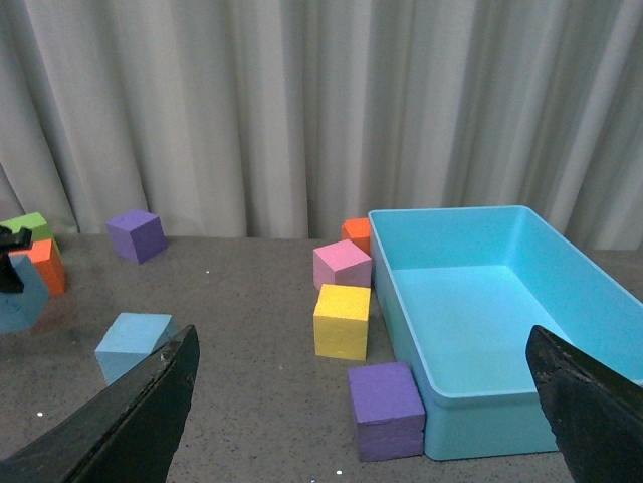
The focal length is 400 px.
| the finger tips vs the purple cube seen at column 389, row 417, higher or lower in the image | higher |
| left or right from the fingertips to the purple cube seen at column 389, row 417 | right |
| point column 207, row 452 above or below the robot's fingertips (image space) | below |
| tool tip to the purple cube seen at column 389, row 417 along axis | 5.6 in |
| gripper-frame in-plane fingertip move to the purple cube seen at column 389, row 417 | 1.9 in to the right, then 8.7 in down |
